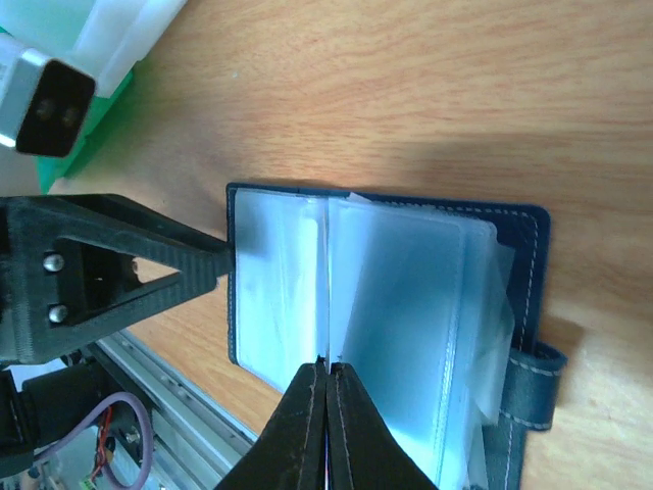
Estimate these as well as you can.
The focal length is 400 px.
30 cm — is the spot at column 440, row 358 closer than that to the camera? yep
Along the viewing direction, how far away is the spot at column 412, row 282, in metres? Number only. 0.133
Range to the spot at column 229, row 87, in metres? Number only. 0.209
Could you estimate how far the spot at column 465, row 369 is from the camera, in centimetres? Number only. 12.2
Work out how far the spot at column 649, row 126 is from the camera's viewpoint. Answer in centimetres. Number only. 9.6
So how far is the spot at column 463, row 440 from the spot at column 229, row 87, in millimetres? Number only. 190
